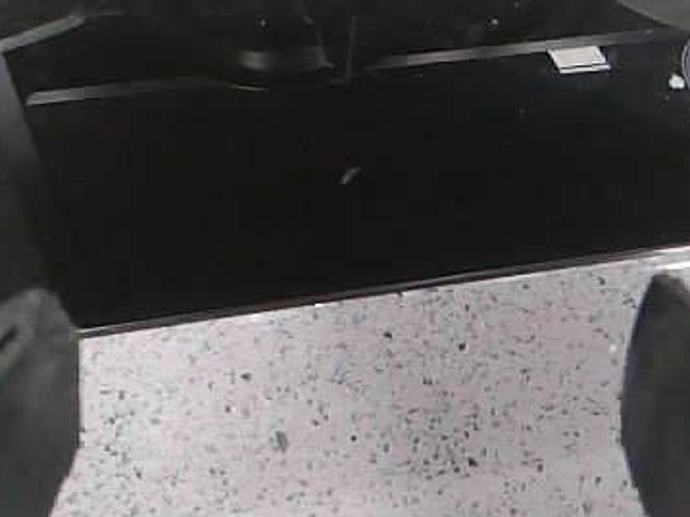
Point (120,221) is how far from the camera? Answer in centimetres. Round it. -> Approximately 33 cm.
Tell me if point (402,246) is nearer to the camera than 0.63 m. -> Yes.
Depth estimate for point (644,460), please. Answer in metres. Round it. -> 0.11 m.
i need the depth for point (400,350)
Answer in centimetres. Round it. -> Its depth is about 31 cm.
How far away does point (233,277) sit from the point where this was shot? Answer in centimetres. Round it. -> 32 cm or so.
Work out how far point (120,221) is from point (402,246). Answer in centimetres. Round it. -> Around 10 cm.
